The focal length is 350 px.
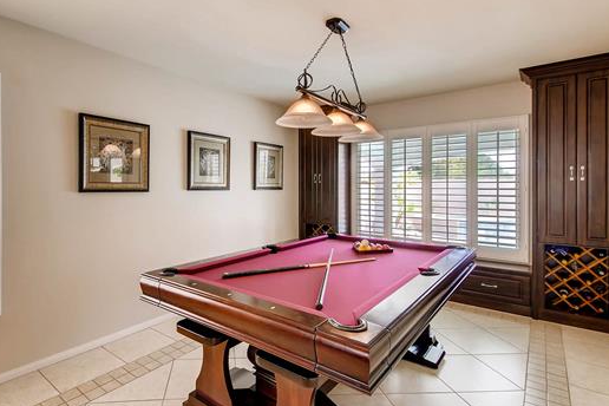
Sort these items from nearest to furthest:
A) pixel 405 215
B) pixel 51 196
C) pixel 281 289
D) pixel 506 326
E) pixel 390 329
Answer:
pixel 390 329
pixel 281 289
pixel 51 196
pixel 506 326
pixel 405 215

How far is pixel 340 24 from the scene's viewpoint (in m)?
2.55

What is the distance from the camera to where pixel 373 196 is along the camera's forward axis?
17.2 feet

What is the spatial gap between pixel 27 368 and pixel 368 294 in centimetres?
254

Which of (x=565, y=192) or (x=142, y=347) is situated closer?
(x=142, y=347)

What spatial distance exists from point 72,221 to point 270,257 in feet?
5.46

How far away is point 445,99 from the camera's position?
4.82 meters

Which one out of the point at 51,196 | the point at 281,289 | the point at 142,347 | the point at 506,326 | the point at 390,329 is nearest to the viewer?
the point at 390,329

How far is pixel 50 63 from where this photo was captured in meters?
2.43

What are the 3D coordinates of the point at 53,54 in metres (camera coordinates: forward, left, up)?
(2.45, 1.99, 1.17)

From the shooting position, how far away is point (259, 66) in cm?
344

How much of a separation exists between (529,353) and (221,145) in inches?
137

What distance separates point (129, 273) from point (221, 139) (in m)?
1.83

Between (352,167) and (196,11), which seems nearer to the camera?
(196,11)

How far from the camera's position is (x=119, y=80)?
2.95m

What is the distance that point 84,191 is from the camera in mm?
2701

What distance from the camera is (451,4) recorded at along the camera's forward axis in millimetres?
2453

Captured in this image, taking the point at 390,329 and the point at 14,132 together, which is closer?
the point at 390,329

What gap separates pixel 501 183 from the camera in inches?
176

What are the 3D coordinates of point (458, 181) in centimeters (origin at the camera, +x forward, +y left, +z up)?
(470, -180, 28)

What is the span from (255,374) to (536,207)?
11.0ft

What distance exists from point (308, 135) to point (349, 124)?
284cm

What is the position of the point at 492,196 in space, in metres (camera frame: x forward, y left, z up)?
(4.51, -2.08, 0.09)
